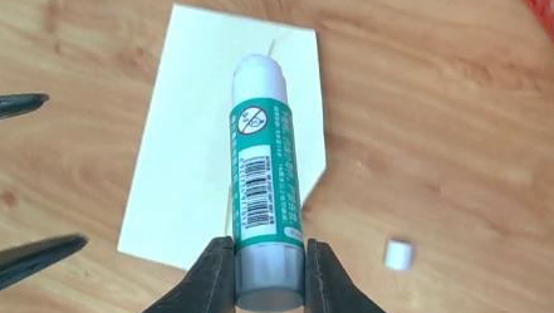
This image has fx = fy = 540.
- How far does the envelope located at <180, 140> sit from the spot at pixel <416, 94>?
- 20.2cm
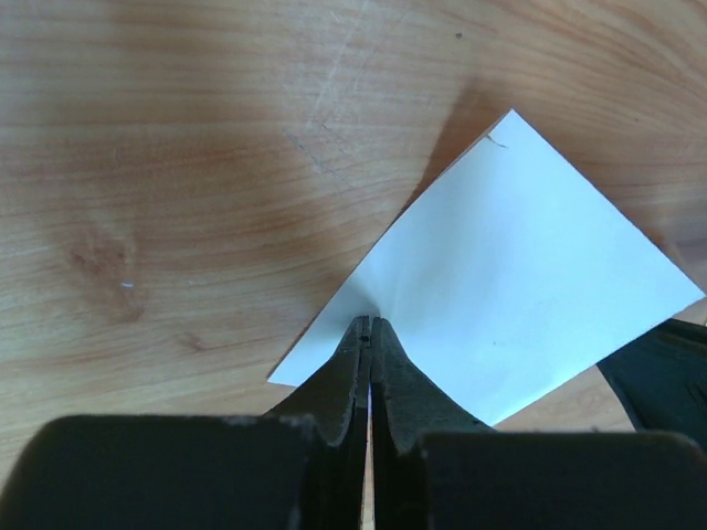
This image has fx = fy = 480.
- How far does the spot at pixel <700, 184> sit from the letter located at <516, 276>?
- 7.9cm
